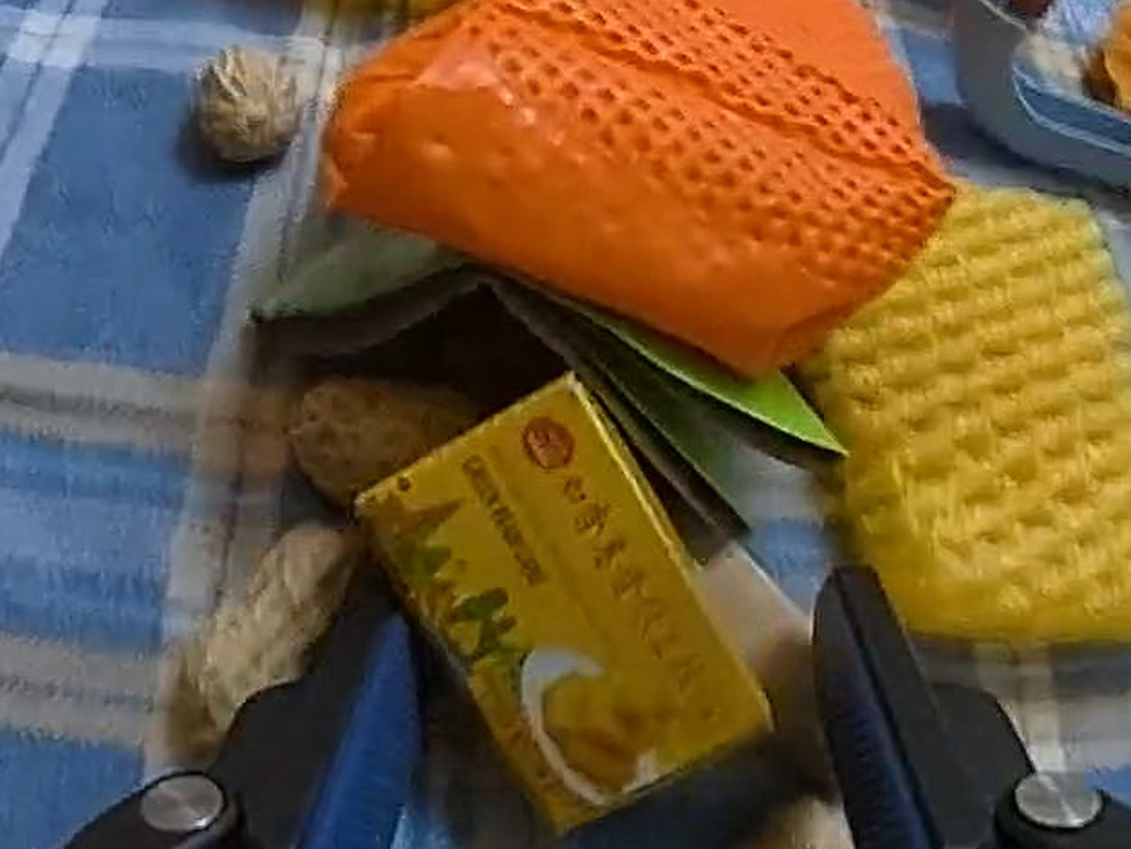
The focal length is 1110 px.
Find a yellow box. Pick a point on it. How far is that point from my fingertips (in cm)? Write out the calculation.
Where the fingertips would meet: pixel (635, 598), depth ≈ 13.1 cm
Yellow box: pixel (524, 544), depth ≈ 10.9 cm
Forward = object depth - fingertip depth = 10.9 - 13.1 = -2.2 cm
Right of the fingertips ≈ -1.1 cm
Down from the fingertips ≈ -1.1 cm
Total distance = √(forward² + right² + down²) = √((-2.2)² + (-1.1)² + (-1.1)²) = 2.7 cm
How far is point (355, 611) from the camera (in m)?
0.109
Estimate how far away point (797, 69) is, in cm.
13.4
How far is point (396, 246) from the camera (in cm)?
11.5
